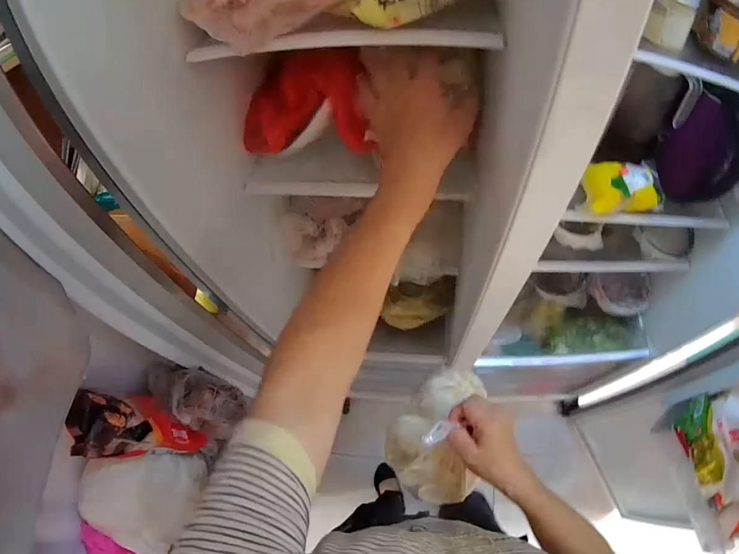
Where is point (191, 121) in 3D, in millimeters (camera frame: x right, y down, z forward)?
(-196, -159, 349)

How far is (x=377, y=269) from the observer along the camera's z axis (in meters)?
0.30

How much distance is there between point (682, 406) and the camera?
1.692ft

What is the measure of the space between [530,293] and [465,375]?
0.51 metres

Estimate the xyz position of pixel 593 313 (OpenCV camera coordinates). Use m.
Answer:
(0.545, 0.106, 0.814)

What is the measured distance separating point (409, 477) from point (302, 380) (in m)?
0.26

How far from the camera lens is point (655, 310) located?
2.188ft

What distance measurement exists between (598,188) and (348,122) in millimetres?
344

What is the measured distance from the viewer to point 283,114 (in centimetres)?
42.2

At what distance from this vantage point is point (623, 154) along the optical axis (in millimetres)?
459

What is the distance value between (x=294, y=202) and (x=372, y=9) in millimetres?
421

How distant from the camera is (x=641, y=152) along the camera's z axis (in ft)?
1.49

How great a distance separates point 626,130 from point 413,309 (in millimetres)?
492

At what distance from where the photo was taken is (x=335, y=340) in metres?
0.28

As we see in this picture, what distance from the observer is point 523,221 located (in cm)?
27.0

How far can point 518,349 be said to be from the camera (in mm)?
937

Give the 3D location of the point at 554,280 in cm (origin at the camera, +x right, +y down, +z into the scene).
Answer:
(42.5, 1.6, 80.0)
